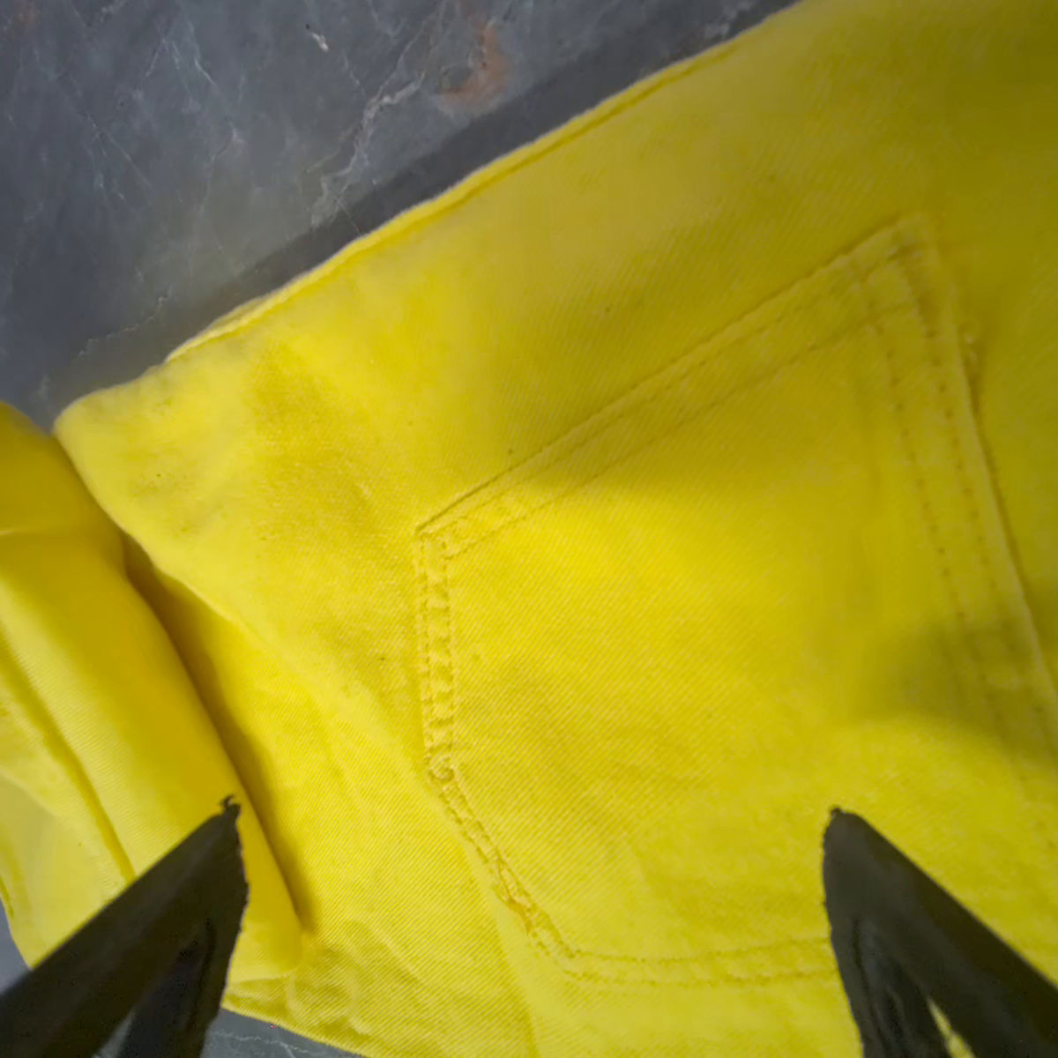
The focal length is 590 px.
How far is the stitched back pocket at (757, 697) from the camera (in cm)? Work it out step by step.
Real span ≈ 12.9 cm
Edges: (445, 804), (1024, 607)
Apparent span = √((1024 - 445)² + (804 - 607)²) = 612 px
Distance = focal length · real span / apparent span = 590 · 12.9 / 612 = 12.4 cm
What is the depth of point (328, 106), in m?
0.150
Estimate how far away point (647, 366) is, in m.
0.115
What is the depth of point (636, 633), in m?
0.129
